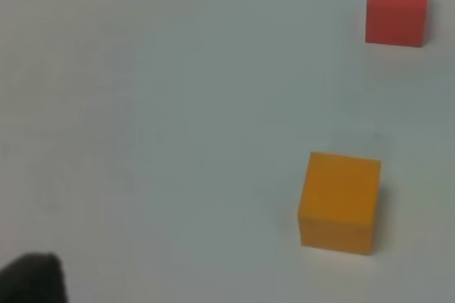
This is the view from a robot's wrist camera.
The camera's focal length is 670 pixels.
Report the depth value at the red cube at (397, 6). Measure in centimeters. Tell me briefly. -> The camera is 44.6cm from the red cube at (397, 6).
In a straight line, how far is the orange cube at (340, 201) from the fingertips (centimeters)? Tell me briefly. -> Looks like 23.7cm.
